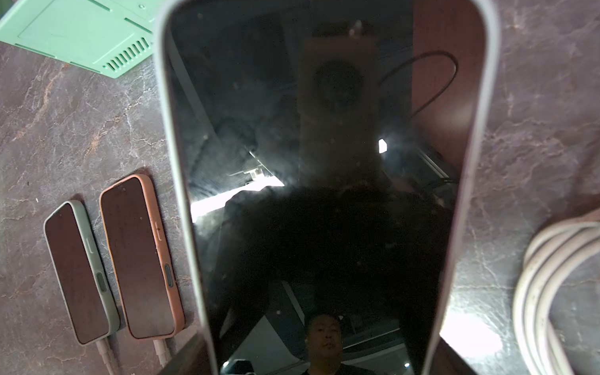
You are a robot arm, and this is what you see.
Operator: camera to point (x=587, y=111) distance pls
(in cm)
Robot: Around 13.3 centimetres.
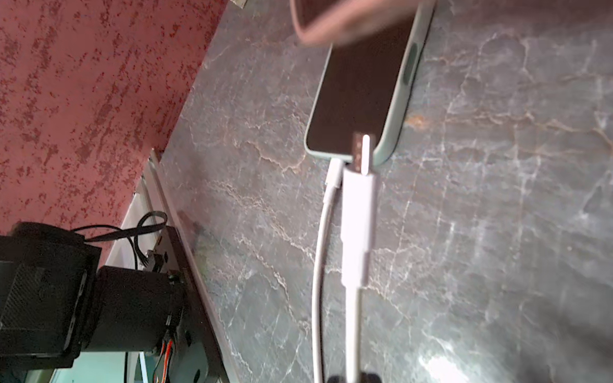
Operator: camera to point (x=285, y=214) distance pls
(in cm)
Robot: Around 24.7 centimetres.
